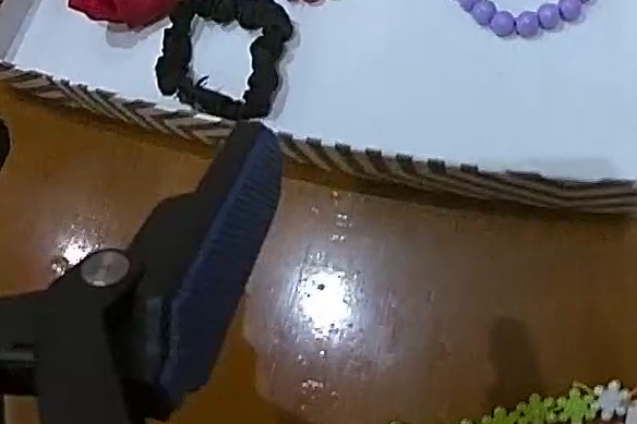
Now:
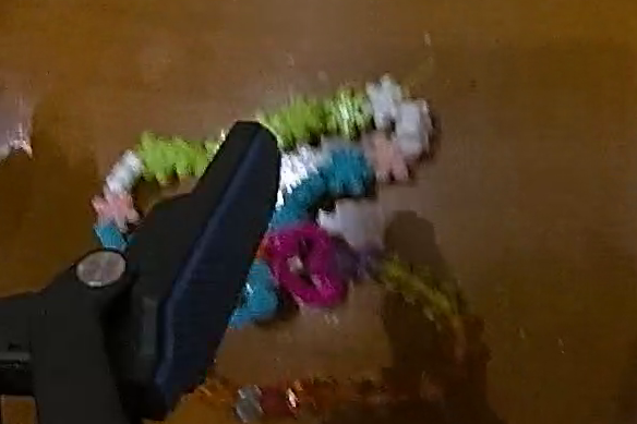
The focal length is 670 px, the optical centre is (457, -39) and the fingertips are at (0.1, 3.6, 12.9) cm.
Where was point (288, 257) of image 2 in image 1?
out of view
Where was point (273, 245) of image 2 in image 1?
out of view
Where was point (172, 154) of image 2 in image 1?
out of view
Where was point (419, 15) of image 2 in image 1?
out of view
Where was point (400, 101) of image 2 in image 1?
[627, 402]
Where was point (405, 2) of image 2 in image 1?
[632, 312]
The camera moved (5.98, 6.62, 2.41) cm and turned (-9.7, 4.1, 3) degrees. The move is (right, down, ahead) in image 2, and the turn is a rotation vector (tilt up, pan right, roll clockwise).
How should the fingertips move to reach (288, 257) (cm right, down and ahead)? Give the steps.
In image 1: out of view, so can't triangulate
Estimated depth ~ 14.9 cm
Right of the camera ~ -4.1 cm
Down from the camera ~ 7.3 cm
Offset = (right, down, depth) - fingertips = (-4.1, 7.3, 14.9) - (0.1, 3.6, 12.9) = (-4.2, 3.7, 2.0) cm
Between the fingers? no
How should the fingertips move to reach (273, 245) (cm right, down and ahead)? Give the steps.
In image 1: out of view, so can't triangulate
Estimated depth ~ 15.1 cm
Right of the camera ~ -4.6 cm
Down from the camera ~ 7.0 cm
Offset = (right, down, depth) - fingertips = (-4.6, 7.0, 15.1) - (0.1, 3.6, 12.9) = (-4.7, 3.4, 2.2) cm
Between the fingers? no
